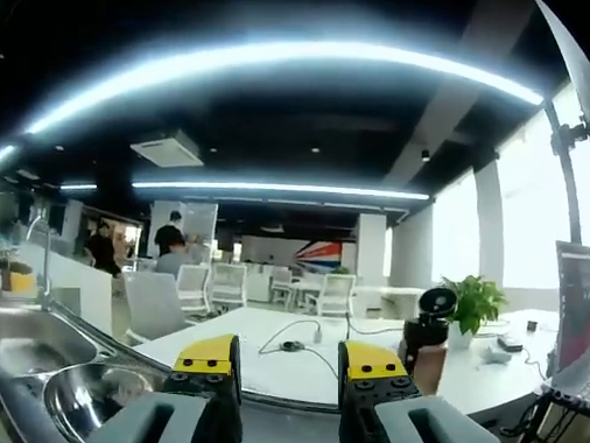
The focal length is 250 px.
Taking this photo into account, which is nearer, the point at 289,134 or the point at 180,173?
the point at 289,134

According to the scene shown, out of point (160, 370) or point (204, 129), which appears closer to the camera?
point (160, 370)

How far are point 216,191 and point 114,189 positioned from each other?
2677 millimetres

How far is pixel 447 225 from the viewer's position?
3.969 meters

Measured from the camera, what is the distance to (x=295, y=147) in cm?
356.2

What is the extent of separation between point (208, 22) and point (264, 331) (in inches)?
93.52

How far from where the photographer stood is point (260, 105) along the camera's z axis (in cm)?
269.1

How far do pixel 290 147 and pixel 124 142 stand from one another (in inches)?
110.94

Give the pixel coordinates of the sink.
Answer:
(21, 340)

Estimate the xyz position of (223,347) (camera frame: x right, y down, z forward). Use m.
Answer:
(-0.029, 0.052, 0.088)

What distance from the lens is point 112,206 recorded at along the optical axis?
449.1cm

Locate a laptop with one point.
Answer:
[581,306]

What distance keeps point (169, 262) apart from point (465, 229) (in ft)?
13.927

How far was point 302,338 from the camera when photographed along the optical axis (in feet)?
3.235

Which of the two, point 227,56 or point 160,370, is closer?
point 160,370

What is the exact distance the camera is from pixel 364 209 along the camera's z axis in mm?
5092

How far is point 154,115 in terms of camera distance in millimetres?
2741

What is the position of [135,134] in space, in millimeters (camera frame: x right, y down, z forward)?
(-2472, -1347, 3085)

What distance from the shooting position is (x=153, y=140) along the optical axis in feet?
9.714
